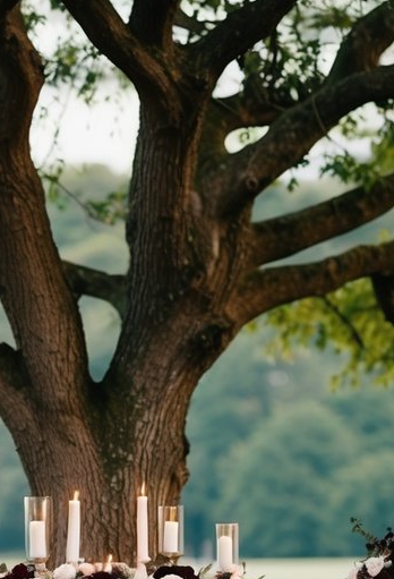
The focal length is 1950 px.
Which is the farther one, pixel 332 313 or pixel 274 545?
pixel 274 545

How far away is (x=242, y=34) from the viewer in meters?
10.2

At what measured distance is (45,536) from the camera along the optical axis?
949 centimetres

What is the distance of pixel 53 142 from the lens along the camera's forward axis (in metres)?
13.3

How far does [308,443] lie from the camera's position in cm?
6658

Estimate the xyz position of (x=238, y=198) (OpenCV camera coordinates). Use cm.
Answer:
(23, -50, 1076)

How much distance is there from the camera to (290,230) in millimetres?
11099

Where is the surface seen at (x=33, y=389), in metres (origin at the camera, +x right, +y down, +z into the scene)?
(-0.88, 0.54, 10.46)

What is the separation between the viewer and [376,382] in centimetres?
1572

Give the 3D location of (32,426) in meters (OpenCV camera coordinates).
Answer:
(-0.89, 0.74, 10.48)

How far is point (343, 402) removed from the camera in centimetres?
6802

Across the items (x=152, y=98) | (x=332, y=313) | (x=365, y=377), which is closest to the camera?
(x=152, y=98)

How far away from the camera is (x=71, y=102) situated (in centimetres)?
1357

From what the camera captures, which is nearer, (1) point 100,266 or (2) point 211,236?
(2) point 211,236

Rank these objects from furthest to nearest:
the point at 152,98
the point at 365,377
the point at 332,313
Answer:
1. the point at 365,377
2. the point at 332,313
3. the point at 152,98

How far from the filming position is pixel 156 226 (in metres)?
10.5

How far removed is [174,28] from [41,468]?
347cm

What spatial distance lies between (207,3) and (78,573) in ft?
15.2

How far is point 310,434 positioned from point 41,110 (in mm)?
54381

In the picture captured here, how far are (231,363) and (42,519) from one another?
59134 millimetres

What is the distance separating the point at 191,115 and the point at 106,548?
7.66 feet

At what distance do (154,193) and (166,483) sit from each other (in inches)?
61.8

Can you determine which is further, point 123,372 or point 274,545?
point 274,545
